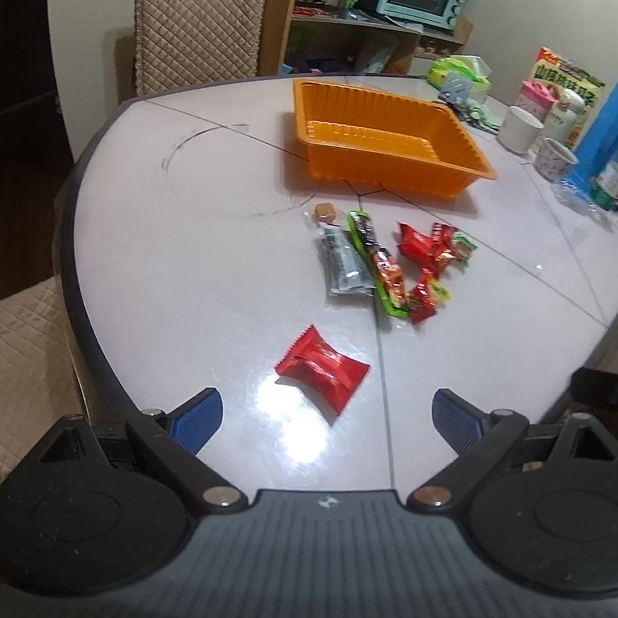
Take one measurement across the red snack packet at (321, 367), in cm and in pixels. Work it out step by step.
Real size ≈ 6.1 cm
Opposite edges: (291, 347), (355, 389)
Size in pixels = √((355 - 291)² + (389 - 347)²) = 77 px
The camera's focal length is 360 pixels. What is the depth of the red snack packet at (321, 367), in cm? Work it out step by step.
Depth = focal length · real size / size in pixels = 360 · 6.1 / 77 = 28.5 cm
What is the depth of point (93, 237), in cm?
33.0
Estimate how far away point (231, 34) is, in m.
0.93
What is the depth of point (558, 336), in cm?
39.0
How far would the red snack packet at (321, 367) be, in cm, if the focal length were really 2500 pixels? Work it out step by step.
Depth = focal length · real size / size in pixels = 2500 · 6.1 / 77 = 198.1 cm
